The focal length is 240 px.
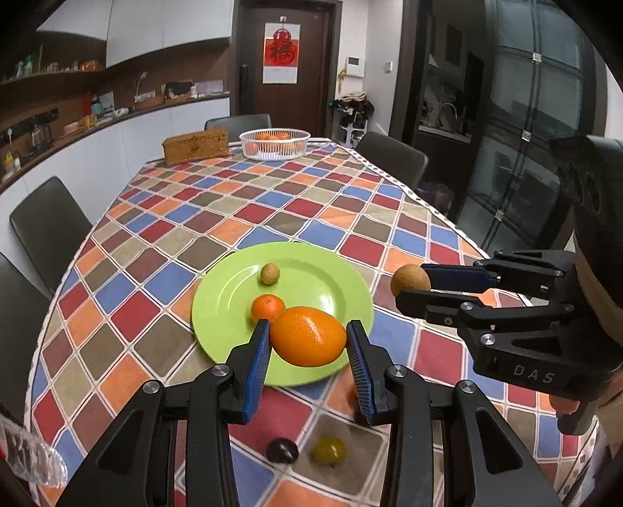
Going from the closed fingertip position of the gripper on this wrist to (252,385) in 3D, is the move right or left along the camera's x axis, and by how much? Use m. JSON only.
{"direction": "left", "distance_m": 0.020}

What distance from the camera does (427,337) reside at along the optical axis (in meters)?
0.267

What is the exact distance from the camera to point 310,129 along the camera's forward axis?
2.193 m

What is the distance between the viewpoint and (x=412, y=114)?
60.36 inches

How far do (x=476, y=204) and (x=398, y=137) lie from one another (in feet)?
2.941

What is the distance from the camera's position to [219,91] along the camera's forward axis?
4.896 feet

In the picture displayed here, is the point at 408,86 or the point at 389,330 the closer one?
the point at 389,330

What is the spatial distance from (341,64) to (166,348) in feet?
8.044

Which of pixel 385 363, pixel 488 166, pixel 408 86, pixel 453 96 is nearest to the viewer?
pixel 385 363

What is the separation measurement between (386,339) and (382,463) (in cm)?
14.7

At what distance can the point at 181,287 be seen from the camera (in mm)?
308

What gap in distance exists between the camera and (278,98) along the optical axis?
6.195 ft

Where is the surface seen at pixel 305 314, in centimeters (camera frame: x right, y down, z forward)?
(-0.2, 2.2, 10.8)

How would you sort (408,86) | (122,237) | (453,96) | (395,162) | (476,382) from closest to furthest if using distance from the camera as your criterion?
1. (476,382)
2. (122,237)
3. (395,162)
4. (408,86)
5. (453,96)

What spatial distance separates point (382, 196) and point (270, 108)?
197.7cm

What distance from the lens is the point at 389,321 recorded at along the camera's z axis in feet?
0.941

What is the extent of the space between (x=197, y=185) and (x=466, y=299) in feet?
2.146

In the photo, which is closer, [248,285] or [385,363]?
[385,363]

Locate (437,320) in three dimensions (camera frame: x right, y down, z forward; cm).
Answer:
(7.1, 3.1, 11.6)

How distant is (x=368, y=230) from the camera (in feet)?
1.455

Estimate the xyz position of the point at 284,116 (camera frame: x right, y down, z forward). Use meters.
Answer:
(-0.239, -1.458, 2.026)

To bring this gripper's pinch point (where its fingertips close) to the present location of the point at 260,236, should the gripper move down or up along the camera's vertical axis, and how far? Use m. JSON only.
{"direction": "up", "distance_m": 0.084}

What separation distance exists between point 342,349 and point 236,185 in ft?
1.856

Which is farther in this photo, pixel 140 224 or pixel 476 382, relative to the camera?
pixel 140 224

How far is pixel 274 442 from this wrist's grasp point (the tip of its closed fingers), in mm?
121

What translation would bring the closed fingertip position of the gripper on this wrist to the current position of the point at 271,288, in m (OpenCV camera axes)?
(-0.049, -0.004, 0.183)

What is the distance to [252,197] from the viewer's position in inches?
20.66
